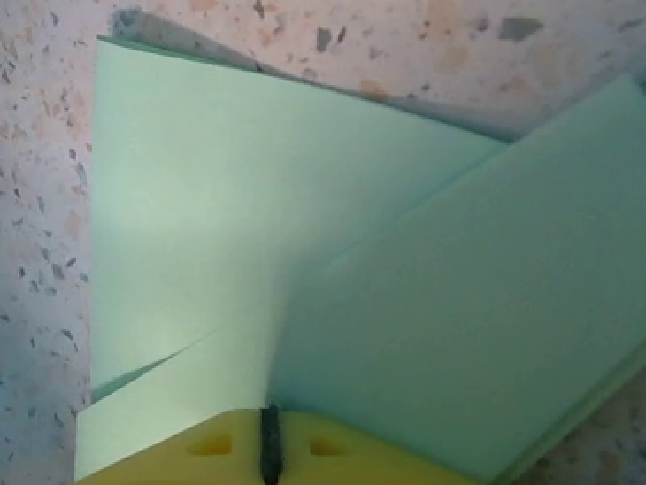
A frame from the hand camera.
In the comparison between the spot at (62,92) and the spot at (388,25), the closer to the camera is the spot at (388,25).
In the comparison between the spot at (238,291) and the spot at (551,220), the closer to the camera is the spot at (551,220).
The real-world distance between the spot at (315,0) and the green paper near (404,273) is approximately 3.1 cm.
Looking through the camera, the green paper near (404,273) is about 7.9 cm away.
A straight line from the spot at (238,291) to the spot at (62,92) would be 4.3 cm long.
The range from the camera to the spot at (315,0) is 7.4 cm.
The depth of the spot at (245,98) is 8.3 cm.
